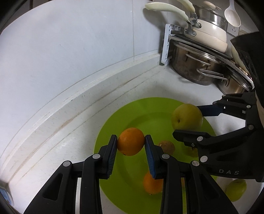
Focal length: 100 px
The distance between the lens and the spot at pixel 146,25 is 209 millimetres.
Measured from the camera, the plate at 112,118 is 175 millimetres away.
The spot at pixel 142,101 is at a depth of 201 millimetres.
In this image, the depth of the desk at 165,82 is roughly 279 millimetres.
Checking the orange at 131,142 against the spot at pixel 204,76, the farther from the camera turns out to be the spot at pixel 204,76.
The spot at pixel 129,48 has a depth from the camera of 230 millimetres.
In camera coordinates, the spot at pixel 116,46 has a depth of 198 millimetres.
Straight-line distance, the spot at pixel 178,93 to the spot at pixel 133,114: 148 millimetres.
